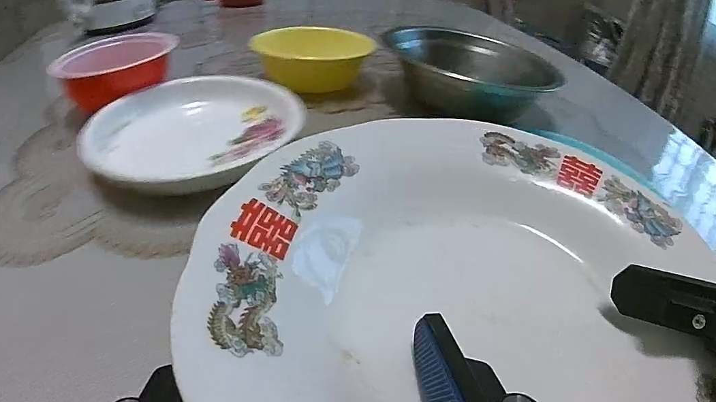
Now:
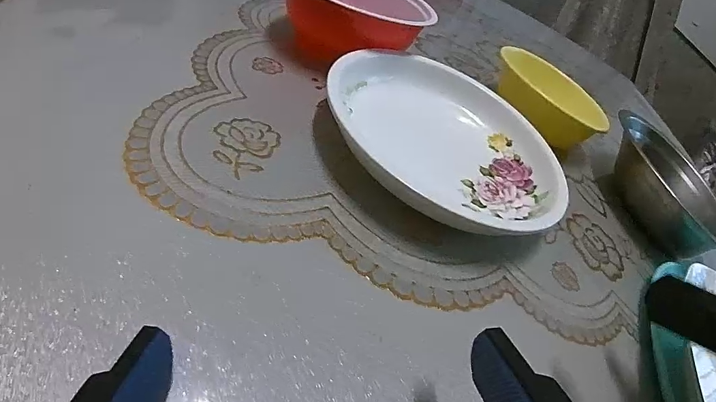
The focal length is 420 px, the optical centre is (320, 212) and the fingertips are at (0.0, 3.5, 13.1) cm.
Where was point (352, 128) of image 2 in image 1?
[105, 162]
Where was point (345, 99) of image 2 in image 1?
[106, 142]
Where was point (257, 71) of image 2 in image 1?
[55, 151]
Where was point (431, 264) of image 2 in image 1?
[178, 227]
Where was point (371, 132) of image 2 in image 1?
[127, 157]
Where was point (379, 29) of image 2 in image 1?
[130, 76]
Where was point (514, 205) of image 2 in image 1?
[258, 153]
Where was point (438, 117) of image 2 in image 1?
[194, 119]
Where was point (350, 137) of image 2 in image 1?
[102, 169]
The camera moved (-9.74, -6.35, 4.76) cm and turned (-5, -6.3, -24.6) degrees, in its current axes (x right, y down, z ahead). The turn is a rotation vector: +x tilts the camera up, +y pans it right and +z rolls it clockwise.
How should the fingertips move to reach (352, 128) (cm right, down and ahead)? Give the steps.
Match in image 1: (105, 162)
Lens distortion: too large to triangulate
Estimated depth ≈ 18.7 cm
Right of the camera = (x - centre x) · depth / focal length = (352 - 320) · 18.7 / 420 = 1.4 cm
Down from the camera = (y - centre y) · depth / focal length = (128 - 212) · 18.7 / 420 = -3.7 cm
From the fingertips = (right, down, depth) - fingertips = (1.4, -3.7, 18.7) - (0.0, 3.5, 13.1) = (1.4, -7.2, 5.6) cm
Would closing now pinch that exact spot? no
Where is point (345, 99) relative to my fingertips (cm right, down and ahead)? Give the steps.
Match in image 1: (106, 142)
Lens distortion: too large to triangulate
Estimated depth ≈ 22.8 cm
Right of the camera ≈ 1.4 cm
Down from the camera ≈ -6.3 cm
From the fingertips = (right, down, depth) - fingertips = (1.4, -6.3, 22.8) - (0.0, 3.5, 13.1) = (1.4, -9.8, 9.7) cm
Would closing now pinch that exact spot? no
